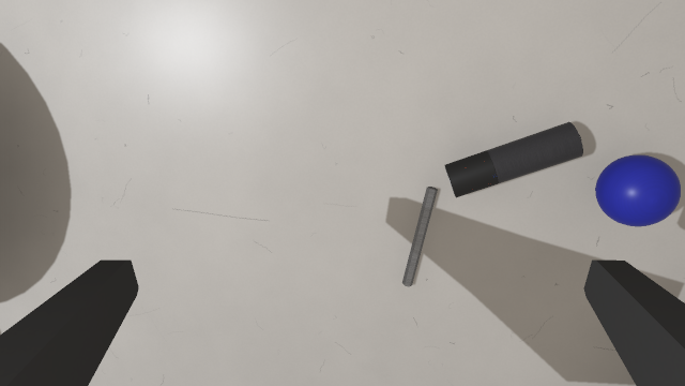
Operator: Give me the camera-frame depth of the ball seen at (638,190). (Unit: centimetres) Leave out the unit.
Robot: 15.8
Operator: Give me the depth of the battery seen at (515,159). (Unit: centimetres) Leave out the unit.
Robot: 17.3
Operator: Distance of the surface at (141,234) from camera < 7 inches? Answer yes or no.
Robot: No
